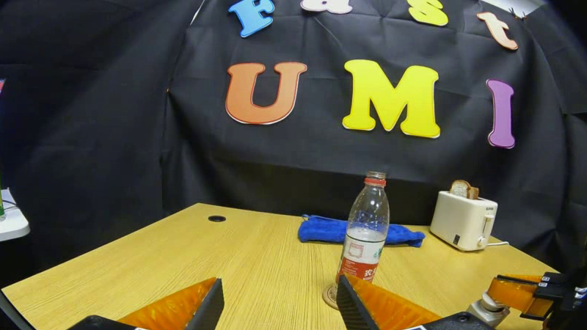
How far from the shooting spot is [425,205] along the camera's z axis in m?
0.640

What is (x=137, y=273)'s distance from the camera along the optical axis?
0.260m

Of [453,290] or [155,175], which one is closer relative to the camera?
[453,290]

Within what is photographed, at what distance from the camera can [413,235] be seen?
485mm

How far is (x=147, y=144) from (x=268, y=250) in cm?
58.4

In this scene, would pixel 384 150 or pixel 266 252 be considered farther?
pixel 384 150

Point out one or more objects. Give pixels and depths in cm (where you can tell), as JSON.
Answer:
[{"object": "teapot", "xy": [486, 309]}, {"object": "water bottle", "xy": [363, 236]}, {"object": "bench", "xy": [256, 268], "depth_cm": 35.1}]

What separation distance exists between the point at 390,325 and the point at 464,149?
0.756m

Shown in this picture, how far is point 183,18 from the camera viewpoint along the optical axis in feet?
2.513

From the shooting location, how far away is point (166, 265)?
0.304 meters

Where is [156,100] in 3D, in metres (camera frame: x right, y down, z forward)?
(-0.483, -0.277, 0.710)

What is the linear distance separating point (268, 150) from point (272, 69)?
0.334 meters

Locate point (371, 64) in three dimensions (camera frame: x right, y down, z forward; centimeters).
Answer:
(25.9, -38.3, 68.3)

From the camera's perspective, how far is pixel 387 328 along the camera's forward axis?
74mm

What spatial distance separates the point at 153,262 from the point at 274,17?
1.015 meters

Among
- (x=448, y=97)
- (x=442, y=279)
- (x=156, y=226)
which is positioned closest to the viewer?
(x=442, y=279)

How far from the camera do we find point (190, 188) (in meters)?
0.763

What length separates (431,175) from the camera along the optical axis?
0.628m
